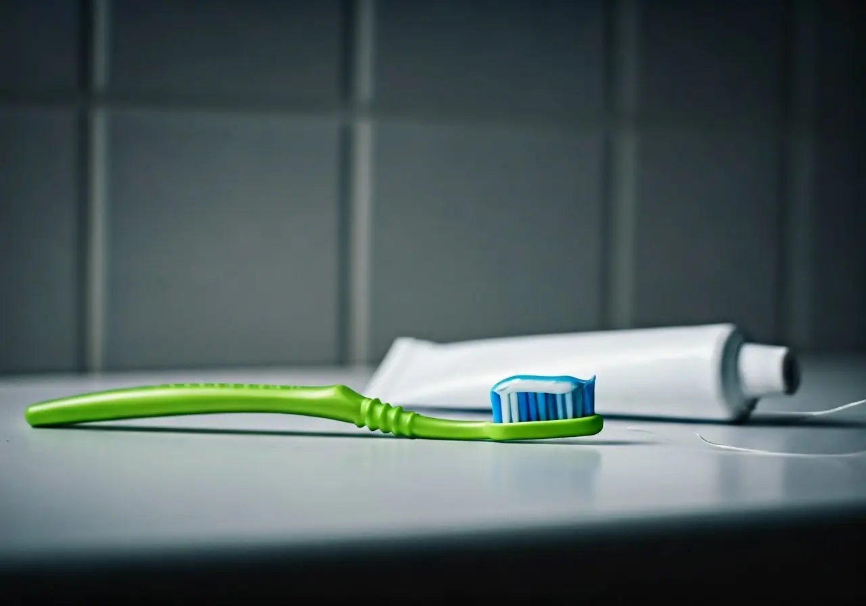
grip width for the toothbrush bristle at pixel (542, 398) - 1.4 cm
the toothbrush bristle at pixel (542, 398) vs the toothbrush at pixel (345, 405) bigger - the toothbrush
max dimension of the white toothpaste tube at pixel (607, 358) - 15.1 cm
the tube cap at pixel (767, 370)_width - 1.8 cm
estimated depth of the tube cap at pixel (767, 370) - 49.1 cm
